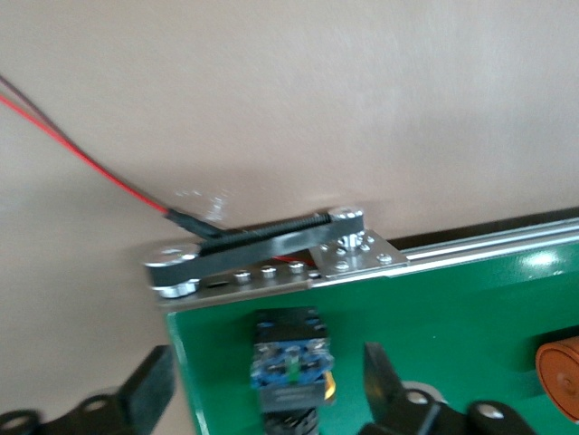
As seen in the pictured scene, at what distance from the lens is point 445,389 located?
8.29 inches

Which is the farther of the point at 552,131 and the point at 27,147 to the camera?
the point at 552,131

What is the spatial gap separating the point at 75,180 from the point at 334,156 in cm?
16.5

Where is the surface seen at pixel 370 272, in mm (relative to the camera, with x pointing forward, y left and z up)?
(186, -41, -27)

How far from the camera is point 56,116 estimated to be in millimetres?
205

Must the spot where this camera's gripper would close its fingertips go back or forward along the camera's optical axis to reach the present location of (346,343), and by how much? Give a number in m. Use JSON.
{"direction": "forward", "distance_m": 0.029}

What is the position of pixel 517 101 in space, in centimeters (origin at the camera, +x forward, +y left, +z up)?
(24.1, -15.7, 8.3)

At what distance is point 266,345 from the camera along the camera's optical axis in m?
0.17

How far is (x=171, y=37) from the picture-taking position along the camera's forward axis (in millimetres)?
203

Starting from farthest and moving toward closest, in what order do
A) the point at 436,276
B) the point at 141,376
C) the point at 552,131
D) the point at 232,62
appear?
the point at 552,131, the point at 232,62, the point at 436,276, the point at 141,376

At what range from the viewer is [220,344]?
0.19m

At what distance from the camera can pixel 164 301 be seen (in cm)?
17.8

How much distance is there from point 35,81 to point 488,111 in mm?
285

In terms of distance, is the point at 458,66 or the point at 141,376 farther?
the point at 458,66

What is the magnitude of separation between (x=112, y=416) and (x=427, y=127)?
0.762 ft

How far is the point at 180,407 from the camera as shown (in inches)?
10.65

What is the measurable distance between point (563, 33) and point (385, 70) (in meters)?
0.12

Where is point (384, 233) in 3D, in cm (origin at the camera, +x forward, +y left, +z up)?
(25.4, -6.7, -0.9)

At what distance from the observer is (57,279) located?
23.1 cm

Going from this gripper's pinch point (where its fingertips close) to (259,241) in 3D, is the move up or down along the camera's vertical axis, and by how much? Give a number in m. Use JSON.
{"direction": "up", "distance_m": 0.051}

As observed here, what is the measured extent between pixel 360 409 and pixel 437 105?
7.84 inches

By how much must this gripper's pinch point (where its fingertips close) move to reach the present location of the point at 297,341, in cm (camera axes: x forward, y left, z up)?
(0.3, -1.3, 0.5)

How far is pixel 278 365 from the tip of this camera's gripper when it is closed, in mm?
10

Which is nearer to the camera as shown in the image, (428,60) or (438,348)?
(438,348)

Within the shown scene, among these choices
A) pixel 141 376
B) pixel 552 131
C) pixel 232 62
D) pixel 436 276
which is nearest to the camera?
pixel 141 376

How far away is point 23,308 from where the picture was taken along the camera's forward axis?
23.3 cm

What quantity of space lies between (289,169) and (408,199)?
88mm
